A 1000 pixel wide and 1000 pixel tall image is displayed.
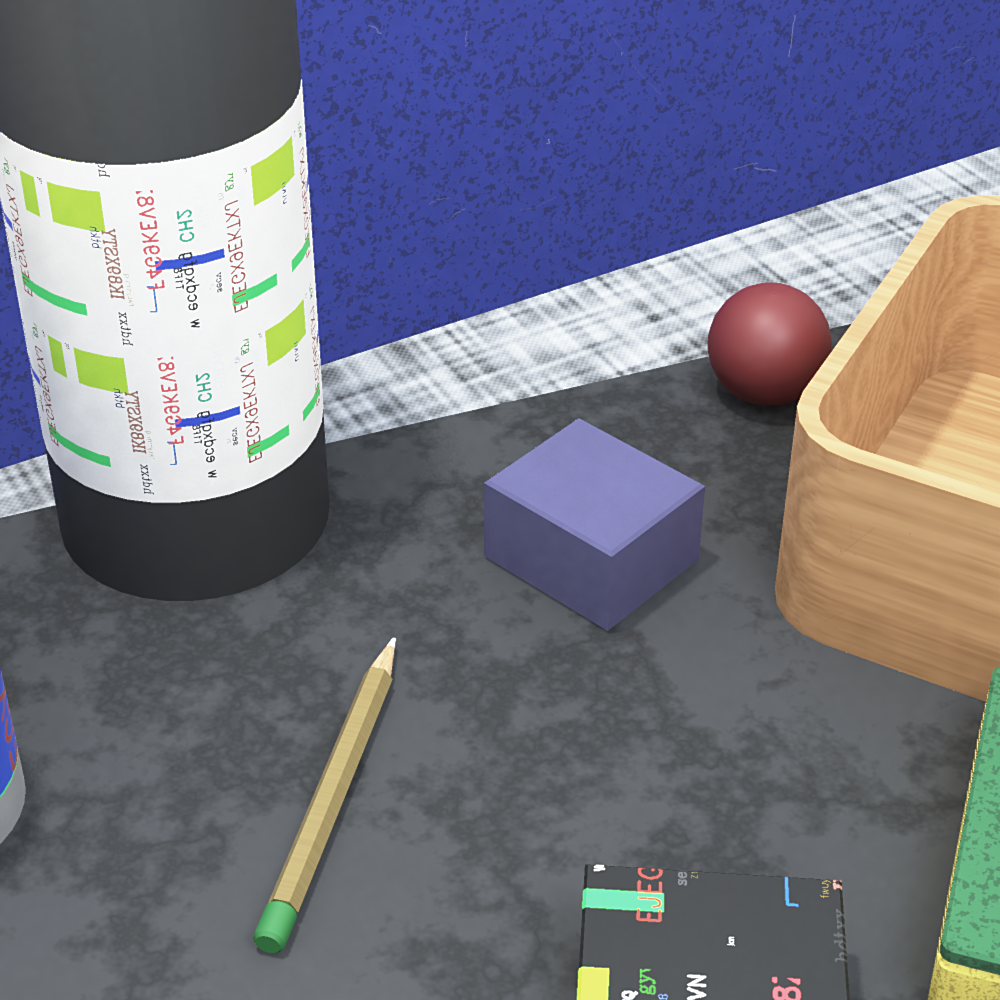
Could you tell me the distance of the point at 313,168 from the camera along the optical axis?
106.8 cm

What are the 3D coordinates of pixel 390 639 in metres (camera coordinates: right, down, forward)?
(-0.033, 0.043, 0.609)

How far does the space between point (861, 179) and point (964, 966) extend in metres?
0.878

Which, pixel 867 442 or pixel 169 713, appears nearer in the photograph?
pixel 169 713

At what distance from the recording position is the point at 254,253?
0.555 m

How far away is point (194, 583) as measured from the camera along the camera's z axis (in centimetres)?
61.7

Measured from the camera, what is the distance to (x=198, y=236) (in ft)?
1.775

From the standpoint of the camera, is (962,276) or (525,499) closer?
(525,499)

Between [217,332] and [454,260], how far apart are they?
602 millimetres

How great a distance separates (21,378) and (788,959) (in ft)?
2.213

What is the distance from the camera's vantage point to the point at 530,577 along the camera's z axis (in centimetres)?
62.5

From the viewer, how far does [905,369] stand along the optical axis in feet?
2.218

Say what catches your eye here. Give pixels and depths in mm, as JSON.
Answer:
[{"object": "ball", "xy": [768, 343], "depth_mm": 672}]

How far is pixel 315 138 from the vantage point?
3.470 ft

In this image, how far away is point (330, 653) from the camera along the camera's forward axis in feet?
1.981

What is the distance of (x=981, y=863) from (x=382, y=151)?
2.205ft

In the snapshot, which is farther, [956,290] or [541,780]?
[956,290]

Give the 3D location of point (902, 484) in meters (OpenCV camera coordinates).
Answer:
(0.113, -0.004, 0.558)
